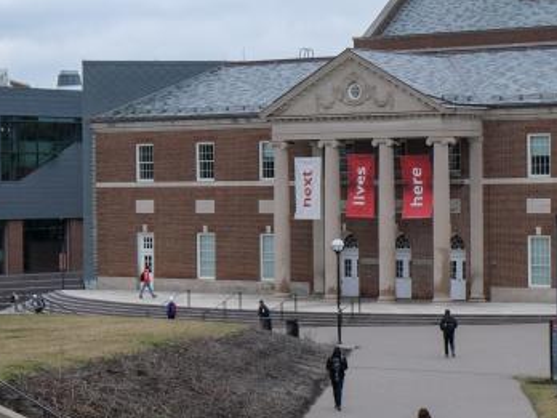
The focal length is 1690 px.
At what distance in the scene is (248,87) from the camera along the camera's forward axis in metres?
77.5

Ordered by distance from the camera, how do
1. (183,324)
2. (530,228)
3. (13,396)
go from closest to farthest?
(13,396)
(183,324)
(530,228)

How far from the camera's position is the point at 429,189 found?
67.9m

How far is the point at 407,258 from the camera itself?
230ft

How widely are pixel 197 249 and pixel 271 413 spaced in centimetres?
4156

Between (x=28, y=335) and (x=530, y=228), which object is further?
(x=530, y=228)

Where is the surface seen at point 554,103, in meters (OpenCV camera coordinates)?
(10.85, -4.16, 65.90)

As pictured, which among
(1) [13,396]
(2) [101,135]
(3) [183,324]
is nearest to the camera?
(1) [13,396]

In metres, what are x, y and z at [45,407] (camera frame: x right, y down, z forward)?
(-3.82, 3.27, 28.42)

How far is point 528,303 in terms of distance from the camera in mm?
66831

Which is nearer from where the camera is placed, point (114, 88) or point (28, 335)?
point (28, 335)

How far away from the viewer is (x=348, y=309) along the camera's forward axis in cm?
6562

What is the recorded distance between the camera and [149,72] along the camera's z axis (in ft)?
262

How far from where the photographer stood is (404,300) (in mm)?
69536

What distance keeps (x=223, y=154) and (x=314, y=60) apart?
6.41 m

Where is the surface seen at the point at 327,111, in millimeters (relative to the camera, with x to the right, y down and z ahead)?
(1990, -3986, 69045)

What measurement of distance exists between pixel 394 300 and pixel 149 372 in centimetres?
3395

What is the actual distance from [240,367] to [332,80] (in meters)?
29.5

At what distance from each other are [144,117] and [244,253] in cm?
787

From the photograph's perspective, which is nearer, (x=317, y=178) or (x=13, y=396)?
(x=13, y=396)

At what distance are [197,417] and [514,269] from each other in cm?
3568

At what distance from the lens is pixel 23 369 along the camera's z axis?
32589 millimetres

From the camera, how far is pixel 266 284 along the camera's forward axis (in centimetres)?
7476
